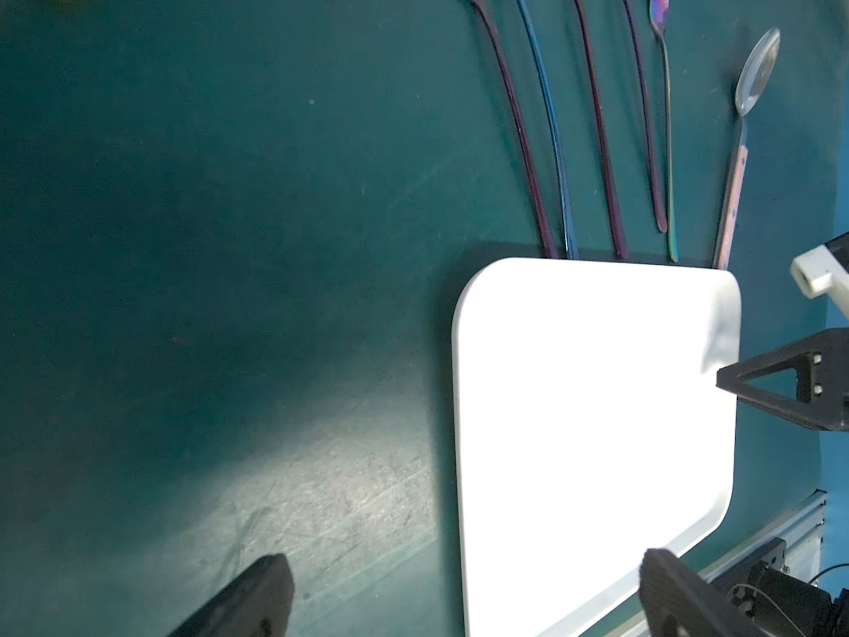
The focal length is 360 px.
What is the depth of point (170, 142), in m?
0.120
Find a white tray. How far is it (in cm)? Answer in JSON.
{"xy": [597, 417], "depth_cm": 24.5}
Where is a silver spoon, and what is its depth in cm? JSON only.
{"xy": [759, 64], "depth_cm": 31.8}
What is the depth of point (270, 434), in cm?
14.1
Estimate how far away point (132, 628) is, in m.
0.122
